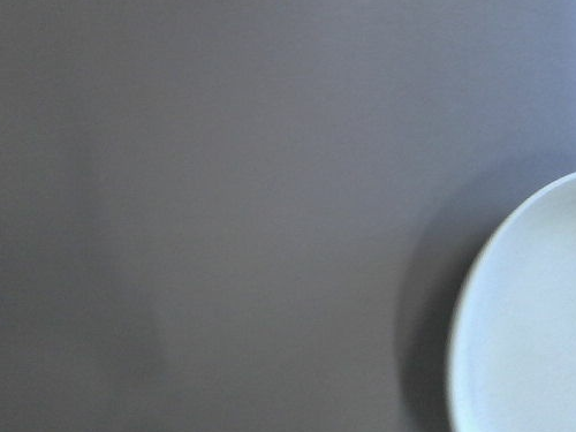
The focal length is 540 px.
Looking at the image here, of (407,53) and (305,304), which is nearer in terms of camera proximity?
(305,304)

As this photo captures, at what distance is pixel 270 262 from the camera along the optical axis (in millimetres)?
256

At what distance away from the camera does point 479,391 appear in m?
0.27

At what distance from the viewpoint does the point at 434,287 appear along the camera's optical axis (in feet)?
0.91

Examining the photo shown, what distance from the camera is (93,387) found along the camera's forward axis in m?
0.23

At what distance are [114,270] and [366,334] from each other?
124 millimetres

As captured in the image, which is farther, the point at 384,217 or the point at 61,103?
the point at 384,217

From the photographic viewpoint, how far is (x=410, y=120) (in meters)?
0.28

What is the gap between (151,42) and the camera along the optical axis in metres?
0.25

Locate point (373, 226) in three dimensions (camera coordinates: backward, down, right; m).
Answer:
(-0.271, 0.005, 0.044)

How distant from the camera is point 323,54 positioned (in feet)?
0.89

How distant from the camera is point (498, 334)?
0.916 feet

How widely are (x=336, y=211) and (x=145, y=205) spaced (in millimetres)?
92

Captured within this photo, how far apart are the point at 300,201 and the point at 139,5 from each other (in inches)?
4.67

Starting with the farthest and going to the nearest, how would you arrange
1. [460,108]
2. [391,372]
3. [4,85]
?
1. [460,108]
2. [391,372]
3. [4,85]

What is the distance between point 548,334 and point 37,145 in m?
0.27

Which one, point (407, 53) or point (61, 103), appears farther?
point (407, 53)

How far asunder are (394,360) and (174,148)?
149 mm

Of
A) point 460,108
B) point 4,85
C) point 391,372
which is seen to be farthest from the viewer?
point 460,108

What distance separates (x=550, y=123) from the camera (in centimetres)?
30.4

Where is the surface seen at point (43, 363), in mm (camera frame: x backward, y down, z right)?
(-228, 62, -103)

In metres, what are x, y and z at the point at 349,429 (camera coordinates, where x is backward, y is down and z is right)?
(-0.259, 0.103, 0.030)

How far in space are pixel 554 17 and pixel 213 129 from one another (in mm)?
214
